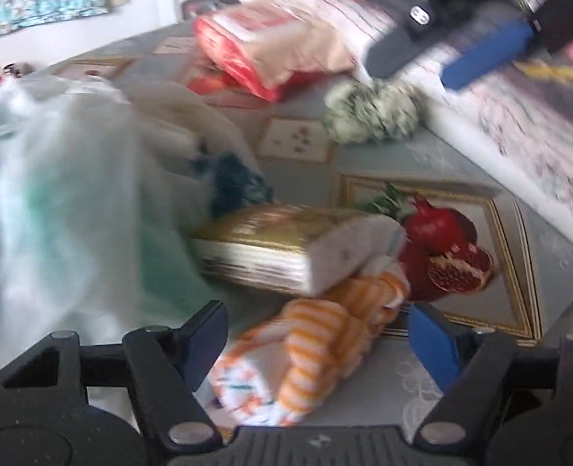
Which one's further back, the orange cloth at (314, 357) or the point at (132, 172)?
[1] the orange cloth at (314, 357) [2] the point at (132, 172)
[2] the point at (132, 172)
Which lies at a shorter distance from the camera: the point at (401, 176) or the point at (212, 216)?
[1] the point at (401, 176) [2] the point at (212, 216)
[2] the point at (212, 216)
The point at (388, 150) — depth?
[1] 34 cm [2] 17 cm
[1] 34 cm
